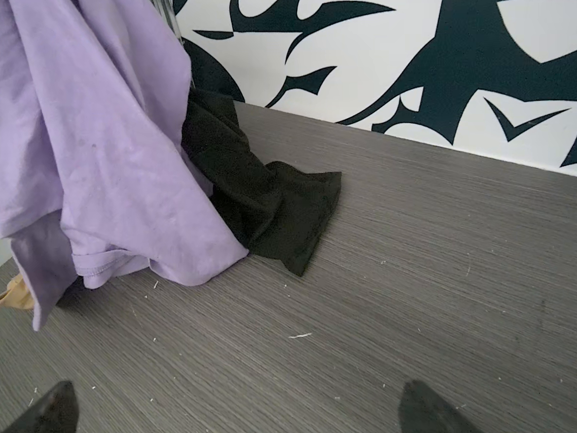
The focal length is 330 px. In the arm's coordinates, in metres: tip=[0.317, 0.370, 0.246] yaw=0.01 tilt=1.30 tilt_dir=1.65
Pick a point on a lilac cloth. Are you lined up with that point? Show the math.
Lilac cloth: pixel (100, 205)
Where the gripper would land, going straight down: below the picture
Gap right in the picture ≈ -0.145 m
Gap up in the picture ≈ 0.187 m
Picture right, in the arm's axes = (cos(yaw), sin(yaw)) = (cos(0.01), sin(0.01)) = (1.000, 0.010)
Picture up, in the arm's axes = (-sin(yaw), cos(yaw)) = (-0.010, 1.000)
Move = gap right × picture right + gap up × picture up = -0.145 × (1.000, 0.010) + 0.187 × (-0.010, 1.000) = (-0.147, 0.186) m
New position = tip + move = (0.317, 0.370) + (-0.147, 0.186) = (0.170, 0.556) m
Length of the move = √((-0.147)² + 0.186²) = 0.237 m
Lined up (within 0.02 m)? 0.237 ≥ 0.02, so no
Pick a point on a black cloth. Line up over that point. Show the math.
Black cloth: pixel (274, 202)
Where the gripper would land, going straight down: below the picture
Gap right in the picture ≈ 0.003 m
Gap up in the picture ≈ 0.293 m
Picture right, in the arm's axes = (cos(yaw), sin(yaw)) = (cos(0.01), sin(0.01)) = (1.000, 0.010)
Picture up, in the arm's axes = (-sin(yaw), cos(yaw)) = (-0.010, 1.000)
Move = gap right × picture right + gap up × picture up = 0.003 × (1.000, 0.010) + 0.293 × (-0.010, 1.000) = (0.000, 0.293) m
New position = tip + move = (0.317, 0.370) + (0.000, 0.293) = (0.317, 0.663) m
Length of the move = √(0.000² + 0.293²) = 0.293 m
Lined up already (within 0.02 m)? 0.293 ≥ 0.02, so no
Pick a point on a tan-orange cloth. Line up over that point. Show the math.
Tan-orange cloth: pixel (18, 297)
Where the gripper would land, going straight down: below the picture
Gap right in the picture ≈ -0.306 m
Gap up in the picture ≈ 0.185 m
Picture right, in the arm's axes = (cos(yaw), sin(yaw)) = (cos(0.01), sin(0.01)) = (1.000, 0.010)
Picture up, in the arm's axes = (-sin(yaw), cos(yaw)) = (-0.010, 1.000)
Move = gap right × picture right + gap up × picture up = -0.306 × (1.000, 0.010) + 0.185 × (-0.010, 1.000) = (-0.308, 0.182) m
New position = tip + move = (0.317, 0.370) + (-0.308, 0.182) = (0.009, 0.552) m
Length of the move = √((-0.308)² + 0.182²) = 0.358 m
Lined up already (within 0.02 m)? 0.358 ≥ 0.02, so no
